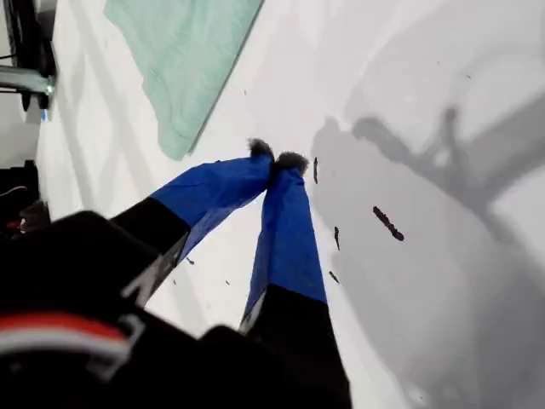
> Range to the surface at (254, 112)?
0.199 m
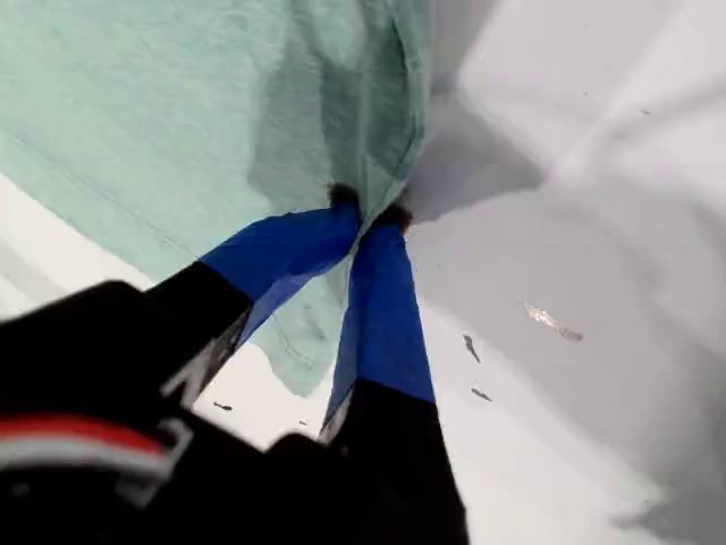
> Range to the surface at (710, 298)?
0.132 m
